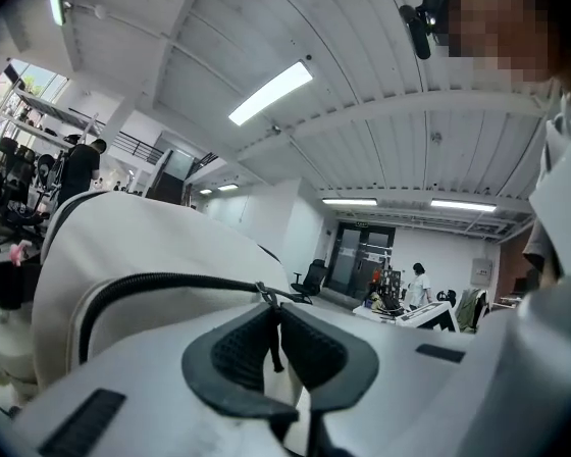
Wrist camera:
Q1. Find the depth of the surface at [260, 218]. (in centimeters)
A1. 387.9 centimeters

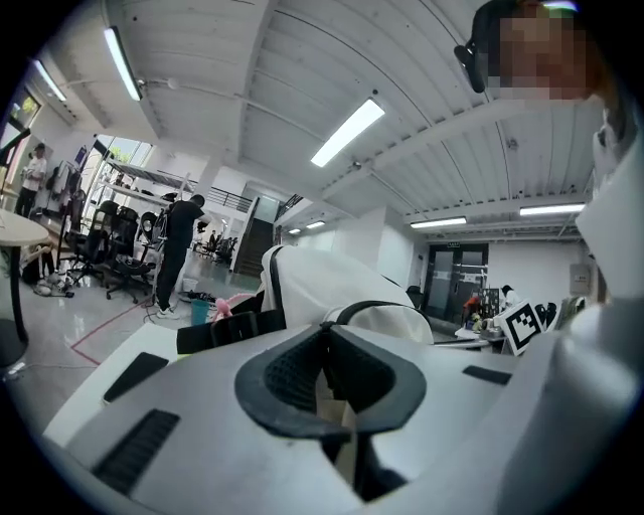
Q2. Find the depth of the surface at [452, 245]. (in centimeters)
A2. 378.5 centimeters

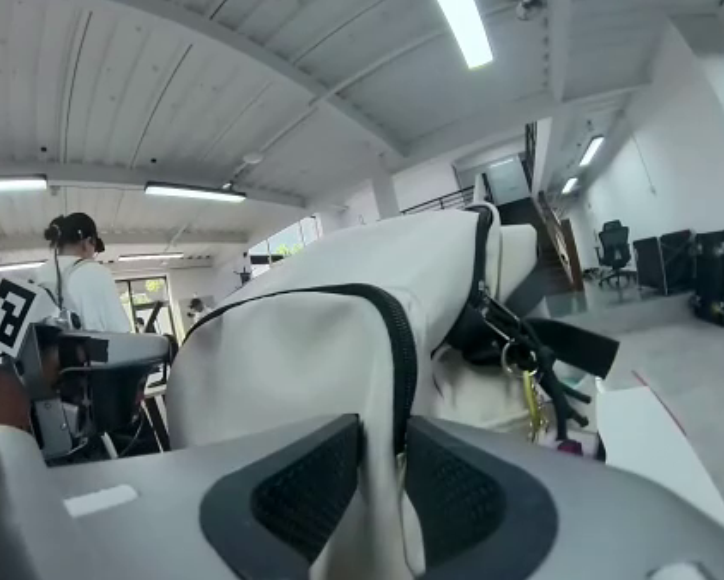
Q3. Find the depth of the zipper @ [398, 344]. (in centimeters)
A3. 10.8 centimeters

